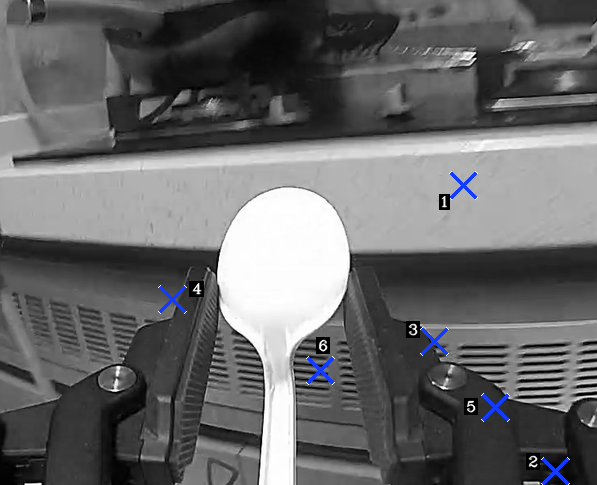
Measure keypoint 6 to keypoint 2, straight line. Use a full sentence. The actual distance between keypoint 6 and keypoint 2 is close to 26 cm.
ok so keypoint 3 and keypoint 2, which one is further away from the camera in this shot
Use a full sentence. From the camera's viewpoint, the farther of keypoint 3 and keypoint 2 is keypoint 3.
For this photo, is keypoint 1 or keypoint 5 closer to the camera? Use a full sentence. In the comparison between keypoint 1 and keypoint 5, the closer to the camera is keypoint 5.
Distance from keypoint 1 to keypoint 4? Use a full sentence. As the crow flies, keypoint 4 to keypoint 1 is 22 cm.
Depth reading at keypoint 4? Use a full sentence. The depth of keypoint 4 is 35 cm.
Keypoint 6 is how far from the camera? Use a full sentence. The z-distance from the camera to keypoint 6 is 33 cm.
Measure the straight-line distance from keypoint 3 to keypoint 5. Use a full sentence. Measured point to point, keypoint 3 and keypoint 5 are 22 cm apart.
